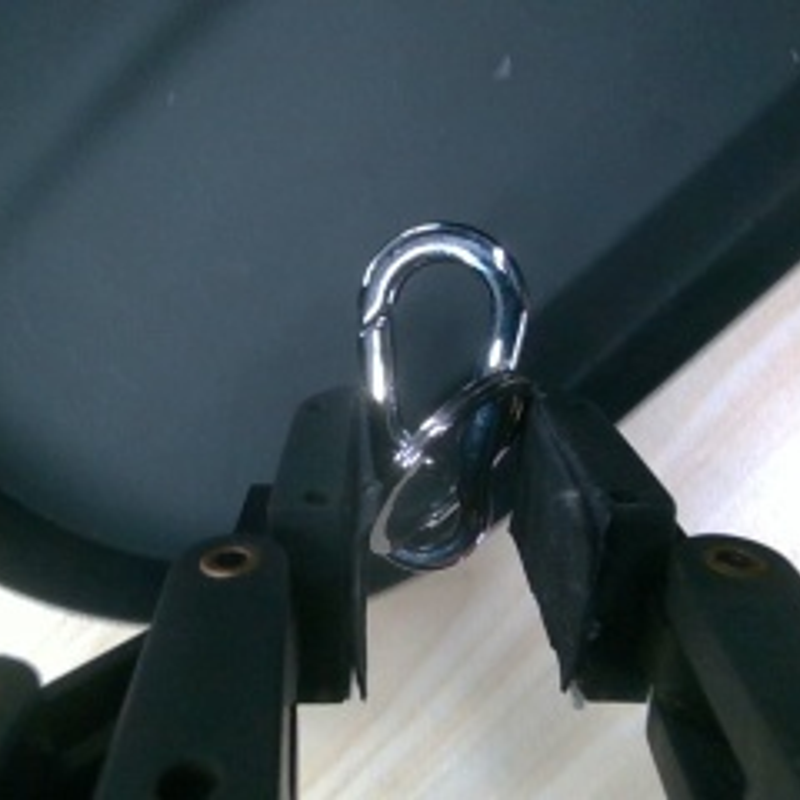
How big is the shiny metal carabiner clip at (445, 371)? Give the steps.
Real size ≈ 4.8 cm
Edge pixels: (438, 224), (456, 557)
Size in the image = √((456 - 438)² + (557 - 224)²) = 333 px
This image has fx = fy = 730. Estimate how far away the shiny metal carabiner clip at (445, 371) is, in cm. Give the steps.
Distance from the camera = focal length × real size / size in the image = 730 × 4.8 / 333 = 10.5 cm
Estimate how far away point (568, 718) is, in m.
0.159
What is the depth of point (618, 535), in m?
0.074
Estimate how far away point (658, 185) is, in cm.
14.2
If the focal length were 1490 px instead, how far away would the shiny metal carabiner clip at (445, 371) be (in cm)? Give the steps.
Distance from the camera = focal length × real size / size in the image = 1490 × 4.8 / 333 = 21.5 cm
